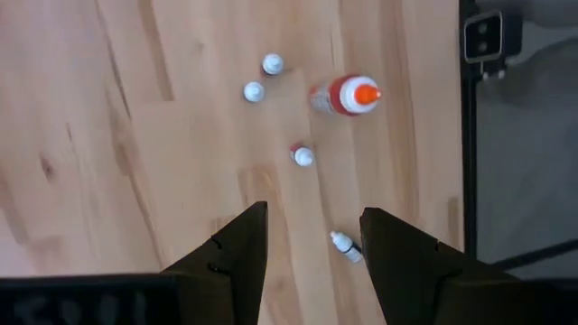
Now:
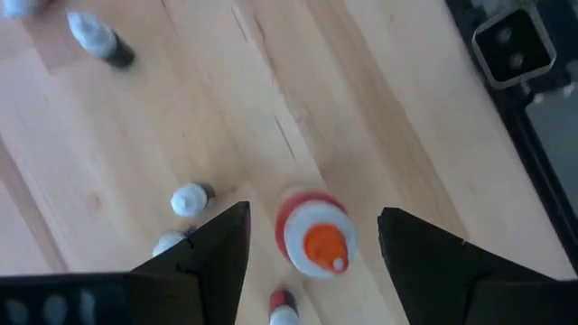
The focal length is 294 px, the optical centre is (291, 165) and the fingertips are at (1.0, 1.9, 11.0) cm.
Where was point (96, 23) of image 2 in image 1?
out of view
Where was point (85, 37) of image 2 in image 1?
out of view
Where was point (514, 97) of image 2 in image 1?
[473, 72]
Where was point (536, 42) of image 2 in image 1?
[498, 38]
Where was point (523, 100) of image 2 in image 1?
[477, 76]
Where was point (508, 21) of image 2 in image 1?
[488, 20]
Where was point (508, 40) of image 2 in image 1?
[483, 31]
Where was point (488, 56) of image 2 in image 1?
[468, 40]
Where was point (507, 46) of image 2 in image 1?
[481, 35]
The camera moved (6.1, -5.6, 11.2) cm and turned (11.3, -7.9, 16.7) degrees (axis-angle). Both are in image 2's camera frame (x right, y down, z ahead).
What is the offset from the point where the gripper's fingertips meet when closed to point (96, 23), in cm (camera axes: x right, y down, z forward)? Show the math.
In image 1: out of view, so can't triangulate
Estimated depth: about 15.8 cm
Right of the camera: about -10.7 cm
Down from the camera: about -7.8 cm
Offset = (right, down, depth) - fingertips = (-10.7, -7.8, 15.8) - (1.0, 1.9, 11.0) = (-11.7, -9.7, 4.8) cm
If I closed now, would that point be between the fingertips? no
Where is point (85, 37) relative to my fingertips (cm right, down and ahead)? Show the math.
In image 1: out of view, so can't triangulate
Estimated depth: about 15.9 cm
Right of the camera: about -11.3 cm
Down from the camera: about -7.0 cm
Offset = (right, down, depth) - fingertips = (-11.3, -7.0, 15.9) - (1.0, 1.9, 11.0) = (-12.3, -8.9, 4.9) cm
If I closed now, would that point be between the fingertips? no
